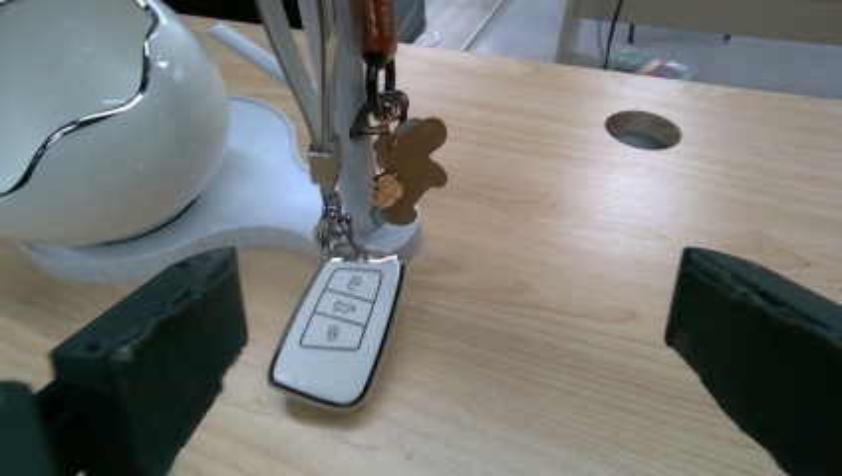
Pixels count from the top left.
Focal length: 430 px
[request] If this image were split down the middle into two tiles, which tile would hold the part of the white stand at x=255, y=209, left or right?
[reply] left
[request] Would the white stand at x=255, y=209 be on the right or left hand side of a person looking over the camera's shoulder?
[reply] left
